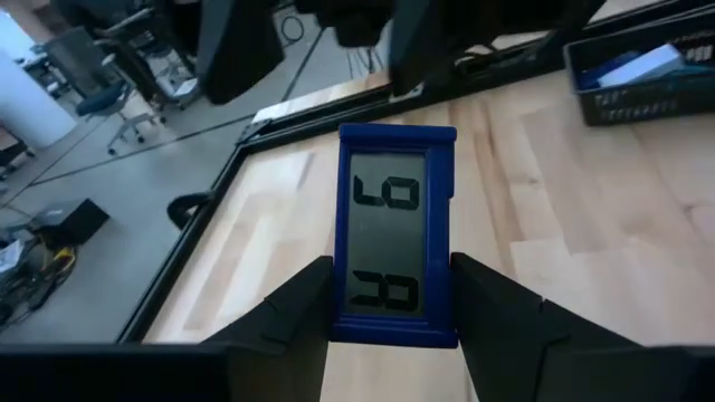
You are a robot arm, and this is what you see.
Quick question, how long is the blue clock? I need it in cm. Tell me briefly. Best guess, 5.8 cm.
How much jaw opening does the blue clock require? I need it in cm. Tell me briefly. Around 3.0 cm across.
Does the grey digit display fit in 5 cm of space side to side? yes
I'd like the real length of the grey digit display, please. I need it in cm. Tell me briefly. It's about 4.4 cm long.
